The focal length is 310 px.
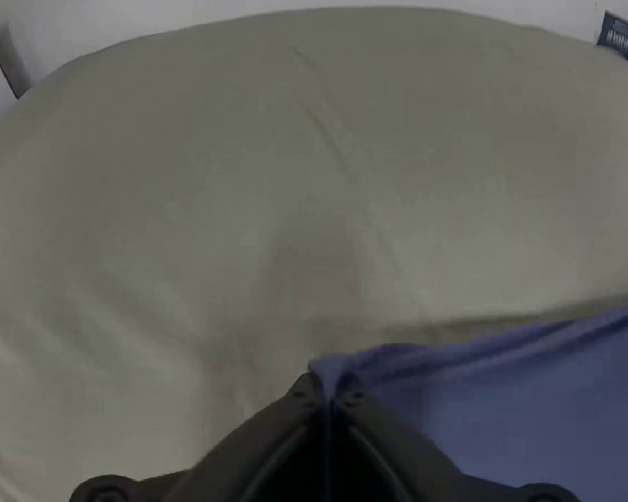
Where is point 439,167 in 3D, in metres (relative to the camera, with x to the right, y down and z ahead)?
(0.092, -0.062, 0.213)

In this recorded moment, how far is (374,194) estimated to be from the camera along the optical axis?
0.663 feet

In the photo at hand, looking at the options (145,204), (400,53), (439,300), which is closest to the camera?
(439,300)

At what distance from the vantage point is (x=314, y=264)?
6.90 inches

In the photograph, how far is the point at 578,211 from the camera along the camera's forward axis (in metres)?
0.18

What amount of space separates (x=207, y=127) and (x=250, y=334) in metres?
0.21

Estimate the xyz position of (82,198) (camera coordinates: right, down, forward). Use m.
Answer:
(-0.211, -0.047, 0.233)

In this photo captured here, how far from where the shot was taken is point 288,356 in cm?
14.7

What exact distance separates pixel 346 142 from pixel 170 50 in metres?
0.47

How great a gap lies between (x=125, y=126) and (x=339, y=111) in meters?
0.24

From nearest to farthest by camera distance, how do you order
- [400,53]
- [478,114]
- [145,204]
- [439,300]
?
[439,300] < [145,204] < [478,114] < [400,53]

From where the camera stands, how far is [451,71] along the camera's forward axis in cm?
31.6

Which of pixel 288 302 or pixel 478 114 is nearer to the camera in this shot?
pixel 288 302

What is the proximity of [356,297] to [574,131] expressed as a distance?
308 mm

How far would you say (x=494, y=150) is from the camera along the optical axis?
22.3 centimetres

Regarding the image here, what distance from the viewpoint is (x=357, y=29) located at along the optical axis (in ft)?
1.41

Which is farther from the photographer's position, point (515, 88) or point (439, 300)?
point (515, 88)

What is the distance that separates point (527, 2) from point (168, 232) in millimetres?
961

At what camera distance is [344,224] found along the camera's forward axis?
19.0cm

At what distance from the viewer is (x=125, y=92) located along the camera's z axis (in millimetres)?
365

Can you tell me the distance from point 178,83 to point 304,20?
1.044ft

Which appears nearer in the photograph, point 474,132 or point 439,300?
point 439,300

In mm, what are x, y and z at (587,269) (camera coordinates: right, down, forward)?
(182, 13, 155)
